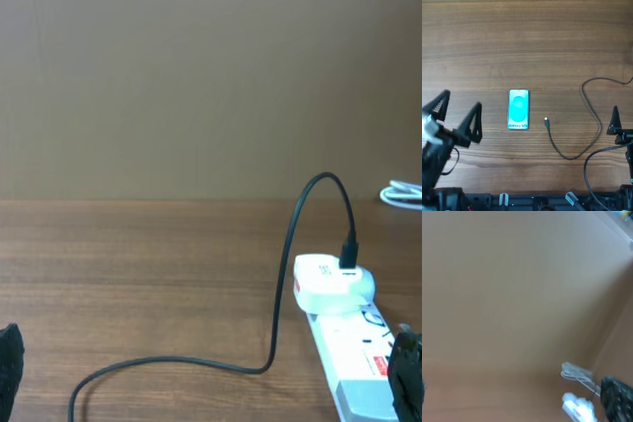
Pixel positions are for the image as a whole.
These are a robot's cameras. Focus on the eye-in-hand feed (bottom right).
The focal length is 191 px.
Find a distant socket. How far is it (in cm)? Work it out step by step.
Pixel: (581, 409)
Edge pixels: (562, 407), (594, 407)
Span in pixels = 594 − 562 = 32 px
Actual span ≈ 11.2 cm
Depth = focal length × actual span / span in pixels = 191 × 11.2 / 32 = 66.8 cm
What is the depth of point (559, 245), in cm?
71.4
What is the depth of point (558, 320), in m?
0.857
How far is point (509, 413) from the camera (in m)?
0.574
